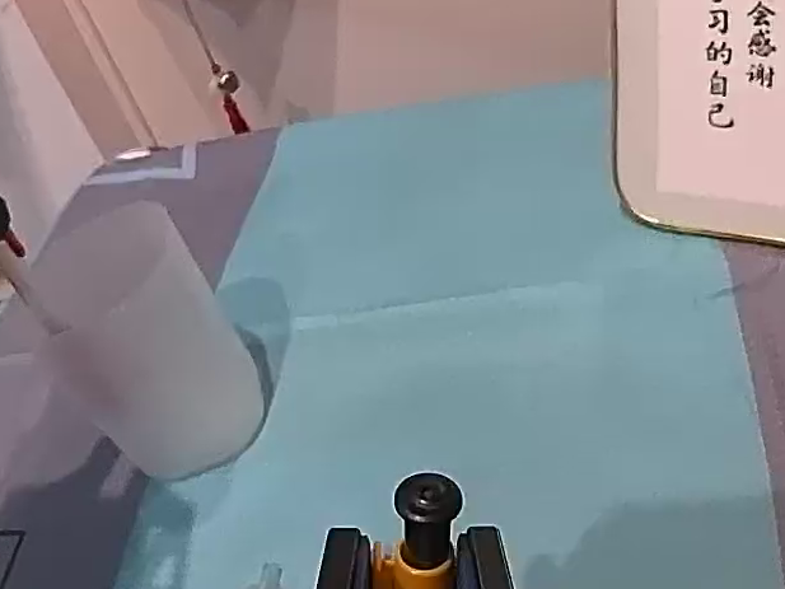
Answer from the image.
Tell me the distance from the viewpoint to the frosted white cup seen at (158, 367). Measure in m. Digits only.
0.282
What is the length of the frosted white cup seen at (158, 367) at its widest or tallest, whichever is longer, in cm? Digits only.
11.3
